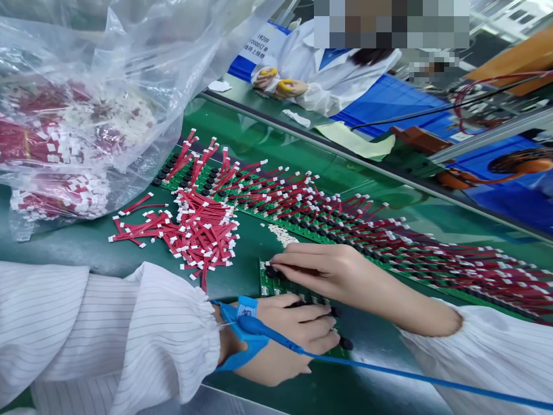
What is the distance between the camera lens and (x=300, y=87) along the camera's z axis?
80.4 cm

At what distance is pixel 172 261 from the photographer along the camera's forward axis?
17.7 cm

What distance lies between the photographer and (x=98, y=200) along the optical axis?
0.11 metres

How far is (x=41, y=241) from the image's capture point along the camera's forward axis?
95 millimetres

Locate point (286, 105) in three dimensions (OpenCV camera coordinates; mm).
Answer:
(34, -552, 859)

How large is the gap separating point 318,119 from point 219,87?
514mm

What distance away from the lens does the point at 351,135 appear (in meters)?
0.89

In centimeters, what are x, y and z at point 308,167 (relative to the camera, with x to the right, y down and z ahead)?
(14.3, -28.1, 117.2)

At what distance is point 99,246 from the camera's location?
0.13m

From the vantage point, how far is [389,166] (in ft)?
2.79

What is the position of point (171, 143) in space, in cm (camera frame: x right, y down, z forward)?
(-12.6, -11.6, 21.3)

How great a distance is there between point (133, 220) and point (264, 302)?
17.9 centimetres

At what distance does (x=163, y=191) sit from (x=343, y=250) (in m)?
0.21

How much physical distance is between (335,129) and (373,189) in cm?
33.0

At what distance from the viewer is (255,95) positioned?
2.542 feet

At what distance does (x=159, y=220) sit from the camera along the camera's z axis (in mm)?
181
